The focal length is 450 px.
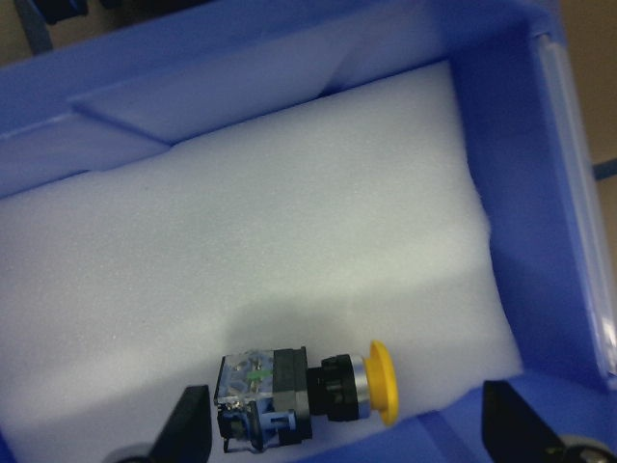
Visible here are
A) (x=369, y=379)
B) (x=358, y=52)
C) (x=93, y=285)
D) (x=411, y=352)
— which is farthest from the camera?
(x=411, y=352)

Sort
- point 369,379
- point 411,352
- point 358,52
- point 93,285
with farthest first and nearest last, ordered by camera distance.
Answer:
point 411,352
point 93,285
point 369,379
point 358,52

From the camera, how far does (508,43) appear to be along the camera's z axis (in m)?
0.190

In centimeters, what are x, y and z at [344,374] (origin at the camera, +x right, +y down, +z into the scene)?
(1.4, 5.9, 18.6)

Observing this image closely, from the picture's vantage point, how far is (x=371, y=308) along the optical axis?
227 millimetres

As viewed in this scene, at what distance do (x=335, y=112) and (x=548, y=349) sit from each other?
16.1cm

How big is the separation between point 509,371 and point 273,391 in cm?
13.8

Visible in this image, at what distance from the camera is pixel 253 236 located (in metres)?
0.216

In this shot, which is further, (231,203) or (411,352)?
(411,352)

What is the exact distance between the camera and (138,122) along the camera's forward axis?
0.449 ft

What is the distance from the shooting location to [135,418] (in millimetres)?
217

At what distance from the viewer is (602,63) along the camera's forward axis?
0.257 m

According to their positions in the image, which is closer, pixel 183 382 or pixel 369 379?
pixel 369 379

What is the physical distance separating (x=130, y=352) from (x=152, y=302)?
0.087 ft

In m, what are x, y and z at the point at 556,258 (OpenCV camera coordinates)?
(0.114, 0.013, 0.207)

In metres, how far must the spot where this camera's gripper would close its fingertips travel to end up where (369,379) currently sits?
0.031

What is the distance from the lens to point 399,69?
0.204 meters

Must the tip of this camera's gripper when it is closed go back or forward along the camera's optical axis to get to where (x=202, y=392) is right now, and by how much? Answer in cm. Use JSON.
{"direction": "back", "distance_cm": 2.1}

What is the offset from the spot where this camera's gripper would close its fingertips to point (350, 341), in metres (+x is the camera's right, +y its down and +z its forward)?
(0.009, -0.001, 0.068)

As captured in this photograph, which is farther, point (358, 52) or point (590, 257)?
point (590, 257)

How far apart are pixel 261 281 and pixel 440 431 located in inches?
4.57

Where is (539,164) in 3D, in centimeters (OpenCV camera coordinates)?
(10.1, -3.0, 19.8)

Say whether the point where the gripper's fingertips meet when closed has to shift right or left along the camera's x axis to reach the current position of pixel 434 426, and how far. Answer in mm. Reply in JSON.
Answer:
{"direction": "right", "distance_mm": 51}

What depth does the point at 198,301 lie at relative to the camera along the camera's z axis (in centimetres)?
21.6

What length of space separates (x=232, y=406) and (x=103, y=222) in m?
0.102

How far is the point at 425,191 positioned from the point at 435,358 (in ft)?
0.287

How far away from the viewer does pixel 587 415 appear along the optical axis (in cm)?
20.2
